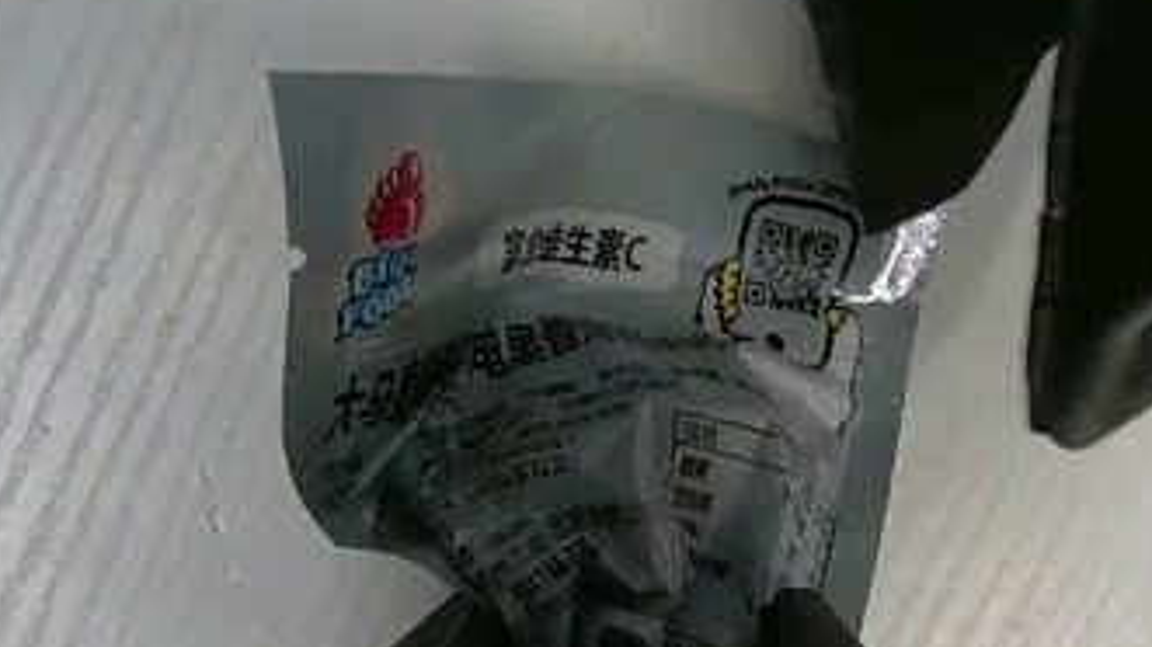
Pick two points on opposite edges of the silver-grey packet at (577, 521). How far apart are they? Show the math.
True size ~ 7.0 cm
Edge pixels: (292, 468), (867, 575)
Size in the image = sqrt((867 - 292)**2 + (575 - 468)**2) = 585 px
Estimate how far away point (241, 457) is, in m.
0.16
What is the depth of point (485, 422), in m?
0.14
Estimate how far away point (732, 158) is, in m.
0.15
